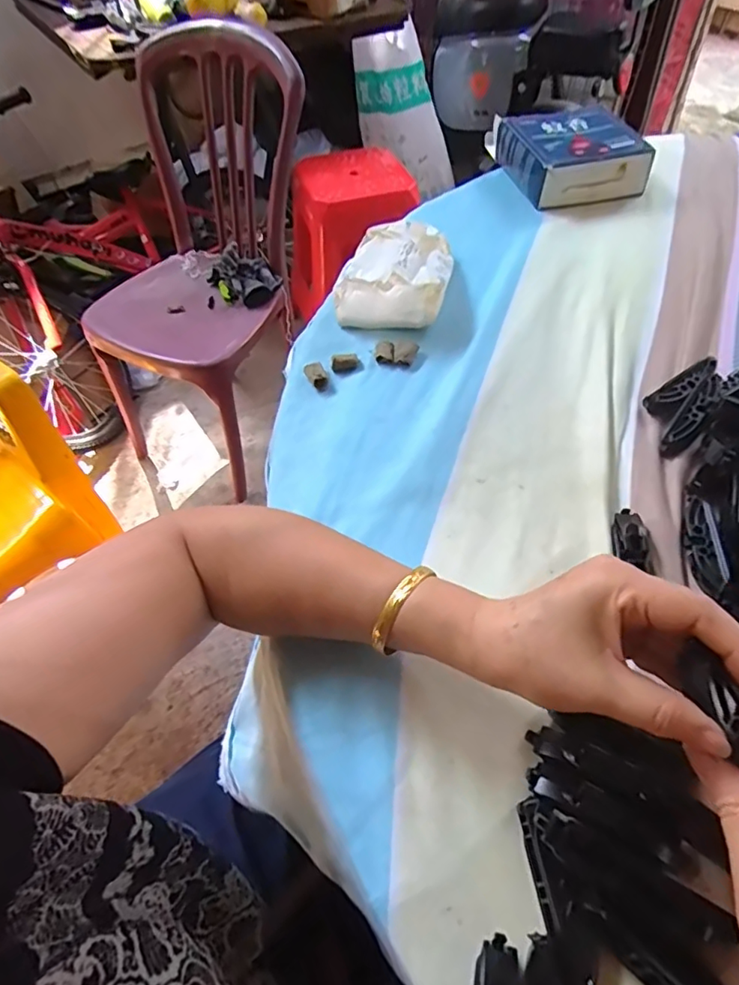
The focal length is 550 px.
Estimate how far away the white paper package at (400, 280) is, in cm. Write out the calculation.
Edges: (340, 274), (452, 274)
Real size ≈ 11.1 cm
Apparent size = 452 - 340 = 112 px
Distance = focal length * real size / apparent size = 550 * 11.1 / 112 = 54.5 cm
